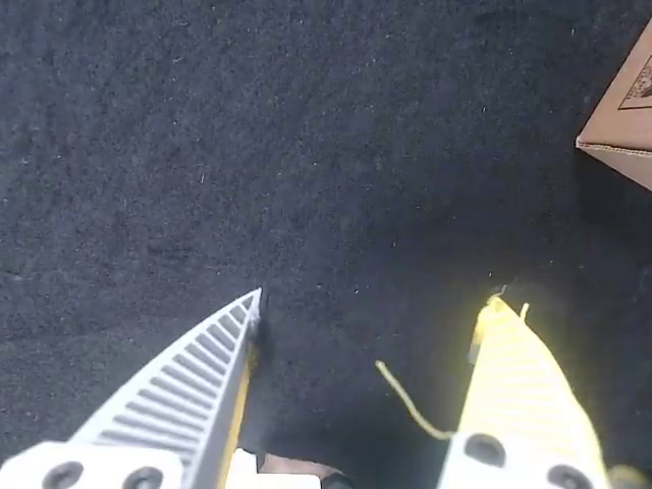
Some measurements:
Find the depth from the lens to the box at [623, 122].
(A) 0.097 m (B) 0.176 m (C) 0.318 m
B
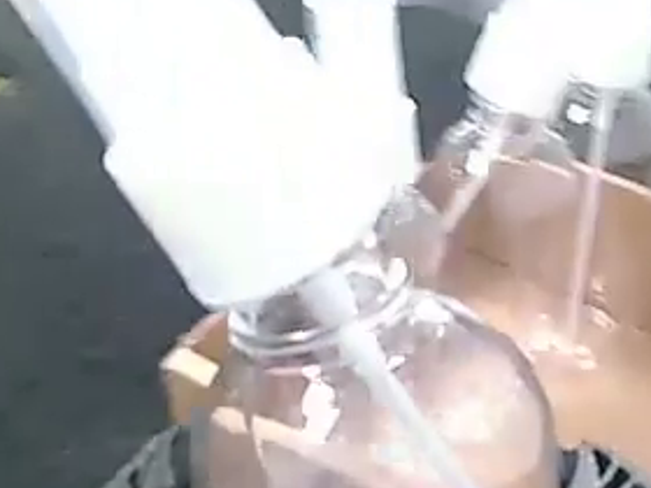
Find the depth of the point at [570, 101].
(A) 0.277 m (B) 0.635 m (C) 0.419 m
A
